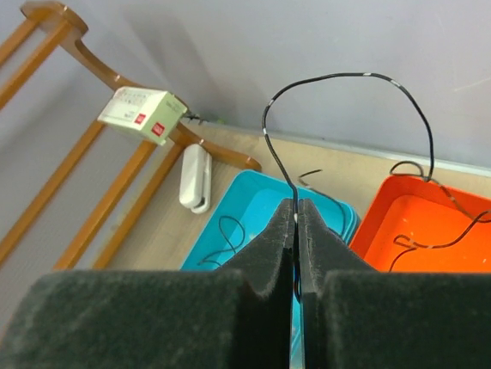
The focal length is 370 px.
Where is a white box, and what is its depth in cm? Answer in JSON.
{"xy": [142, 111], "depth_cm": 41.8}
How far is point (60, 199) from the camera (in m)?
0.502
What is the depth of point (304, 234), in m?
0.104
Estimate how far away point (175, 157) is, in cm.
63.5
